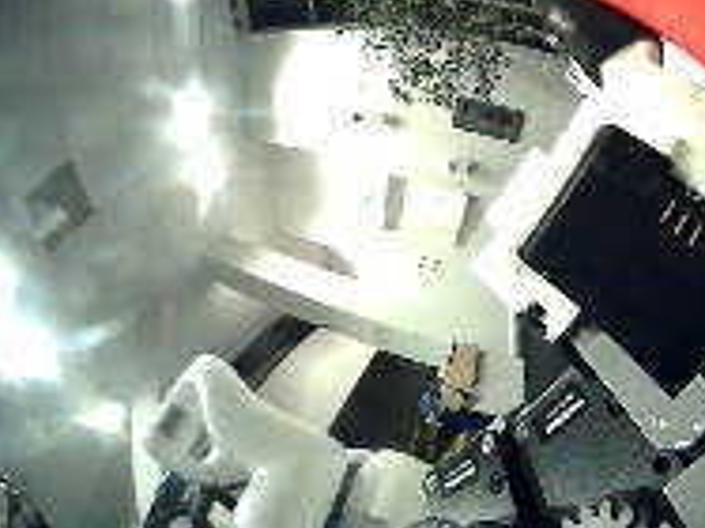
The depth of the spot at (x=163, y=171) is 312.6 centimetres.
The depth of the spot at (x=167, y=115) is 288.2 centimetres.
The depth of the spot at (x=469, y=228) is 355.4 centimetres.
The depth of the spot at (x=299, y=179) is 425.6 centimetres.
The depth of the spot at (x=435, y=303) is 324.0 centimetres.
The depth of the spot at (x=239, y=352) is 502.6 centimetres.
